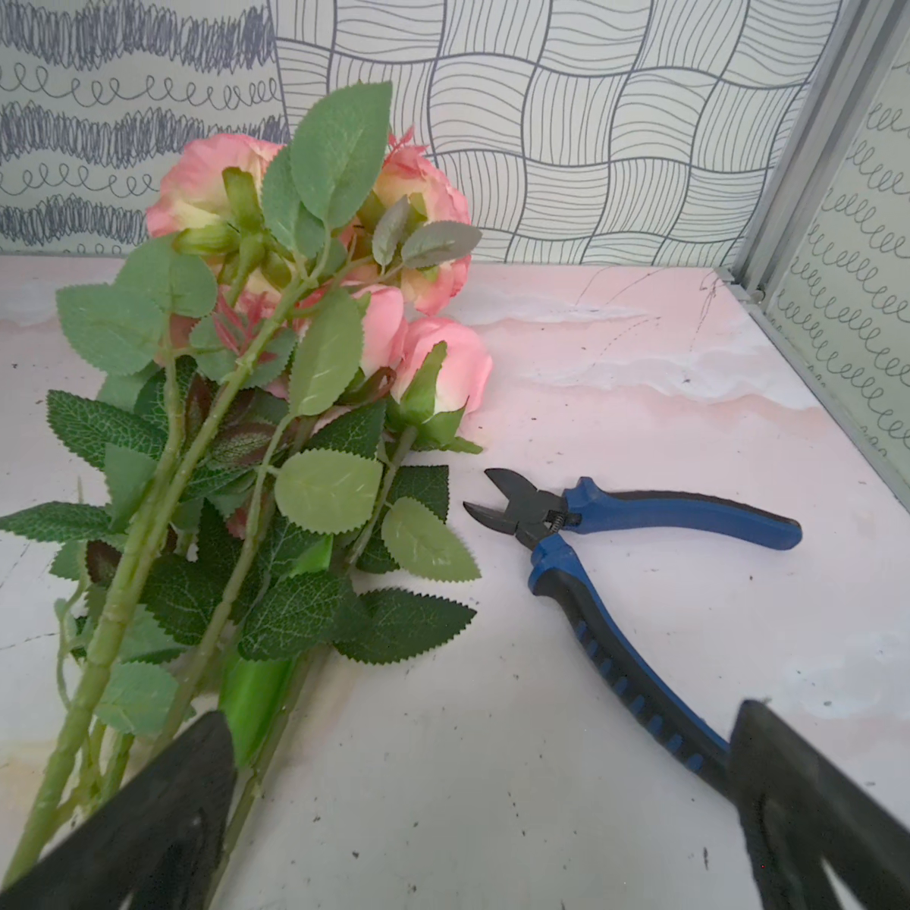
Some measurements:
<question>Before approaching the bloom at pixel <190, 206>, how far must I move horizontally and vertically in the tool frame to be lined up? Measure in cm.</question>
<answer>Left by 12.0 cm, then up by 7.6 cm.</answer>
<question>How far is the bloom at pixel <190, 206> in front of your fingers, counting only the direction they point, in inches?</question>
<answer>6.6 in.</answer>
